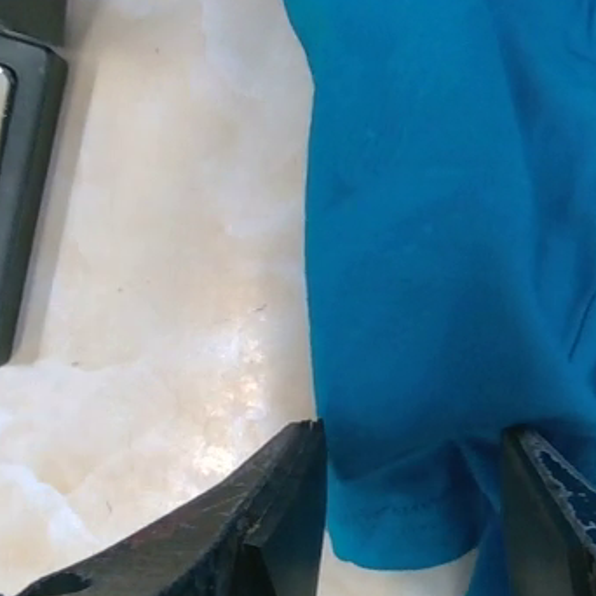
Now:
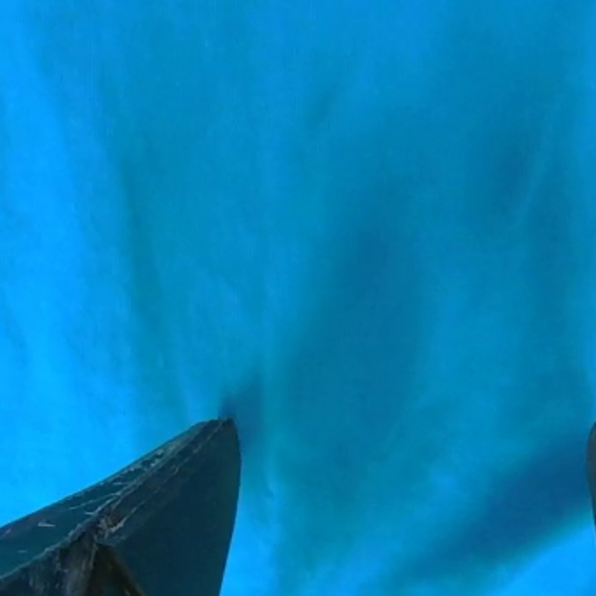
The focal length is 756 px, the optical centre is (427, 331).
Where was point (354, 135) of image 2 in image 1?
out of view
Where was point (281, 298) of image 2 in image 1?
out of view
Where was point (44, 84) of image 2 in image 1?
out of view
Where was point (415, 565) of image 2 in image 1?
out of view
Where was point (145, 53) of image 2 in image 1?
out of view
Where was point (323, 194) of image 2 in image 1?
out of view
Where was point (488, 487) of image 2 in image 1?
out of view
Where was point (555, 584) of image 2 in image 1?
out of view
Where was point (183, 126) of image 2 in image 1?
out of view
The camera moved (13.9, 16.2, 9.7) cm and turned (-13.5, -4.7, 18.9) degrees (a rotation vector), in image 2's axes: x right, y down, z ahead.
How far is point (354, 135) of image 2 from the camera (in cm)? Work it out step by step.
Same point in image 1: out of view, so can't triangulate
Estimated depth ≈ 13.7 cm
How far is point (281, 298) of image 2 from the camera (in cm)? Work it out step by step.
Same point in image 1: out of view, so can't triangulate
Estimated depth ≈ 14.6 cm
